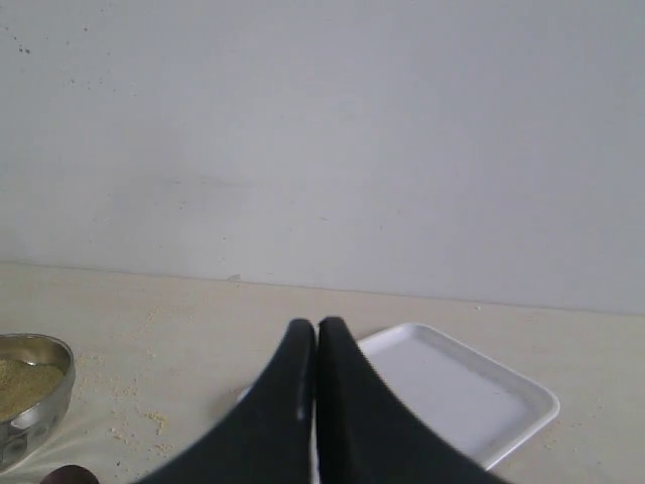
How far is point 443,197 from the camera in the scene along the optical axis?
0.647 meters

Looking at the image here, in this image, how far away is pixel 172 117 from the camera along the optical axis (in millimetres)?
669

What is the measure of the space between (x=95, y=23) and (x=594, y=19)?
0.601 m

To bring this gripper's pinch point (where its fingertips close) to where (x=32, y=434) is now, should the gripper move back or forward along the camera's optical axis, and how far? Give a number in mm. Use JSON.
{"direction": "forward", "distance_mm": 255}

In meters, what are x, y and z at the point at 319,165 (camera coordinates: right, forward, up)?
(0.000, 0.659, 0.073)

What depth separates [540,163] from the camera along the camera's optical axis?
61.6 centimetres

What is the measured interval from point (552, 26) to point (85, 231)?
681mm

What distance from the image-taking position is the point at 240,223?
0.703 metres

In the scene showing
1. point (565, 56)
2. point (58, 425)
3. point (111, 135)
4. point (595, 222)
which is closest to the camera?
point (58, 425)

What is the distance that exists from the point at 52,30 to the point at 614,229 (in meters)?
0.766

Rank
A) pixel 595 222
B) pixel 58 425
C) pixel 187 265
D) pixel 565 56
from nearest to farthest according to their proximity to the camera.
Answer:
pixel 58 425
pixel 565 56
pixel 595 222
pixel 187 265

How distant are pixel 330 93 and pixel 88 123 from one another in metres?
0.339

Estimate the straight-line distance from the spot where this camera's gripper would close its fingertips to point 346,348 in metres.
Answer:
0.023

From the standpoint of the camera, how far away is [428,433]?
7.2cm

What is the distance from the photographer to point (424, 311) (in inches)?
26.33

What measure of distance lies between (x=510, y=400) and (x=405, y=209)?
0.874ft

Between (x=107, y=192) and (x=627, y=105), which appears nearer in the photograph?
(x=627, y=105)

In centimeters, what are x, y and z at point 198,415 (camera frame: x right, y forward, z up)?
(-11.2, 45.7, -17.8)

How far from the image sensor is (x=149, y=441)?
0.425m

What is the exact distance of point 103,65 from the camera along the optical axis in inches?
26.06

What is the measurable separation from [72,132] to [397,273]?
49.4 cm

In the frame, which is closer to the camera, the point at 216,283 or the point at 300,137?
the point at 300,137

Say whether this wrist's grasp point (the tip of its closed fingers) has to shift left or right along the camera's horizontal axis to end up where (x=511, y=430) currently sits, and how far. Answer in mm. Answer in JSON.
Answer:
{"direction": "right", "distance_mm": 172}

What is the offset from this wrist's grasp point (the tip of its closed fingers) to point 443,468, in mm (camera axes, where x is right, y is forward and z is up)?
(16, -58, 1)

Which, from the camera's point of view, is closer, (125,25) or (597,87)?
(597,87)

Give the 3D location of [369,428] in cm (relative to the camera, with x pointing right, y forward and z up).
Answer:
(0.7, 7.3, -3.0)

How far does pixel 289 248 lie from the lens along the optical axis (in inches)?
27.76
